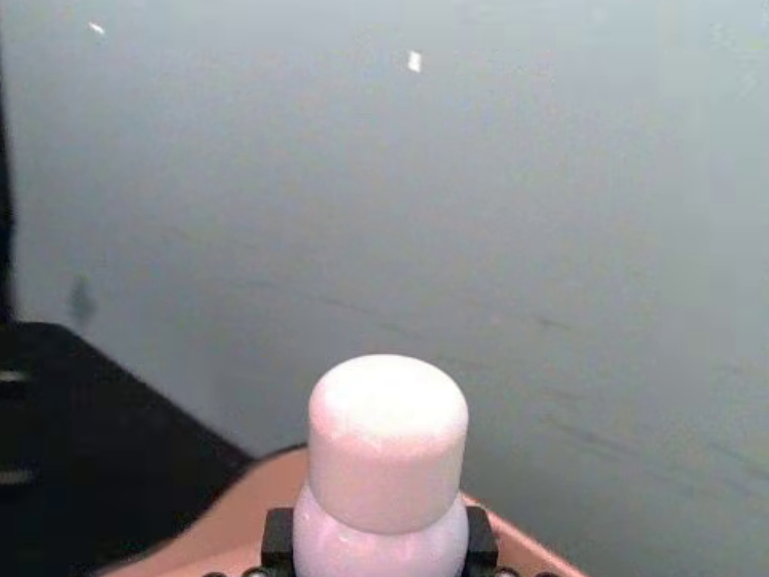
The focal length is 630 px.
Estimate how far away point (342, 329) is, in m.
0.505
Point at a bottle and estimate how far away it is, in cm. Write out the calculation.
Location: (380, 523)
Edge pixels: (295, 509), (463, 509)
Size in the image = 463 - 295 = 168 px
True size ≈ 3.7 cm
Distance from the camera = focal length × true size / size in the image = 630 × 3.7 / 168 = 13.9 cm
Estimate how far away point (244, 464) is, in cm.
60.4
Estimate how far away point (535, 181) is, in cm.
37.2
